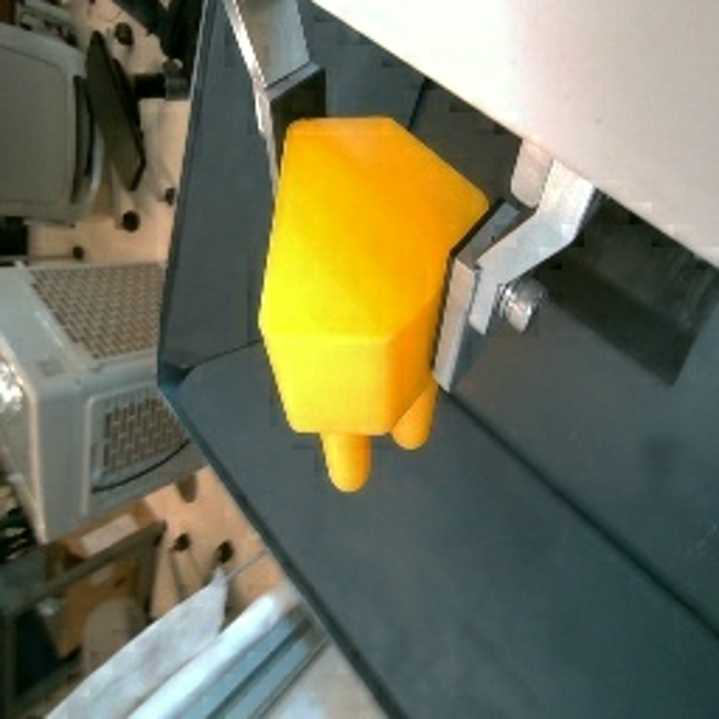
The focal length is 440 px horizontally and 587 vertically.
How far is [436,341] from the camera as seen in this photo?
123 millimetres

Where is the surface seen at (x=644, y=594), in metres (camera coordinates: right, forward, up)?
(0.246, 0.364, -0.148)

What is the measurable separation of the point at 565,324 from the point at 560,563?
0.159 metres

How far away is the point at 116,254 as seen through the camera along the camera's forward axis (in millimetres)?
2333

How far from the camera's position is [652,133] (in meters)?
0.062

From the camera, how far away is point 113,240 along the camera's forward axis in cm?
233.0

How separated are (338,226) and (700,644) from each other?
413mm

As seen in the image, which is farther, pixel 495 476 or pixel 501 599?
pixel 495 476

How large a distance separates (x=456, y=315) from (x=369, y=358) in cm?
2.6

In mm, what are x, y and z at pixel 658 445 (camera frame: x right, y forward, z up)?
(255, 360, -53)

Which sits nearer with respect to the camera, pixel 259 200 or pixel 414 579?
pixel 414 579

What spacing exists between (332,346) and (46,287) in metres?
1.325

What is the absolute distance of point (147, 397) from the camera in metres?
1.072

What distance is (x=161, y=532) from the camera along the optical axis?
7.723 feet

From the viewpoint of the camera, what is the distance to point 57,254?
274.0cm

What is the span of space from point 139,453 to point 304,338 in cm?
115.3

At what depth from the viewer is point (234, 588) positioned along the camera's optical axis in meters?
2.083

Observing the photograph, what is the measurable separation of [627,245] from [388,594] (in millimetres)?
302

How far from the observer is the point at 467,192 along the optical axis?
12.5 centimetres

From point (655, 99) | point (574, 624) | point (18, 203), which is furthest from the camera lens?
point (18, 203)

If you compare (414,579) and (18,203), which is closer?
(414,579)

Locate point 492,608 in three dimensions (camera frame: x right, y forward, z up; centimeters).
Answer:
(12.4, 38.2, -16.4)

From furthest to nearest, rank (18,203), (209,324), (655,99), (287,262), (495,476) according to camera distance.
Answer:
1. (18,203)
2. (209,324)
3. (495,476)
4. (287,262)
5. (655,99)
